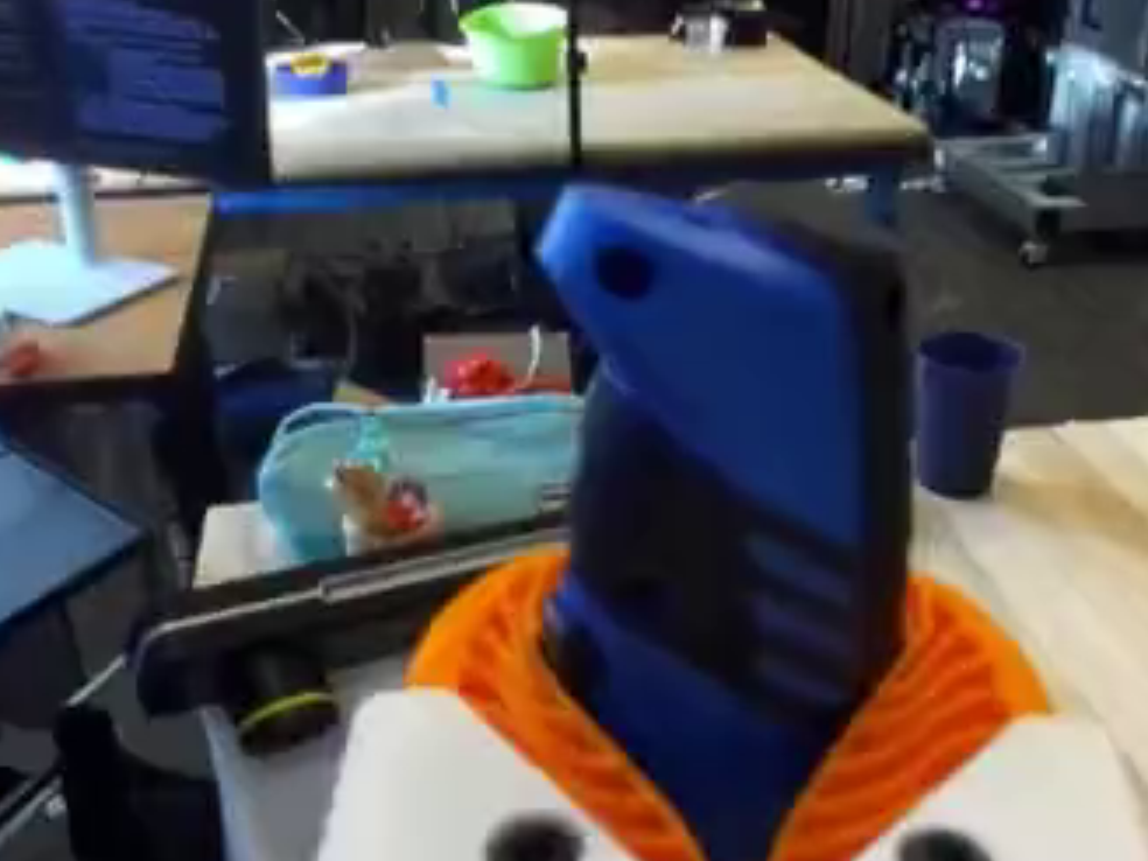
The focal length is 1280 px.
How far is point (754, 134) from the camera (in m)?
2.427
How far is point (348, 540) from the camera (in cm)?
75.5
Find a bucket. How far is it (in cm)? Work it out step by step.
Location: (516, 29)
Endpoints: (467, 45), (561, 45)
Size in pixels = 561 - 467 = 94 px
Real size ≈ 19.3 cm
Depth = focal length × real size / size in pixels = 1280 × 19.3 / 94 = 262.8 cm
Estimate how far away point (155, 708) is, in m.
0.255
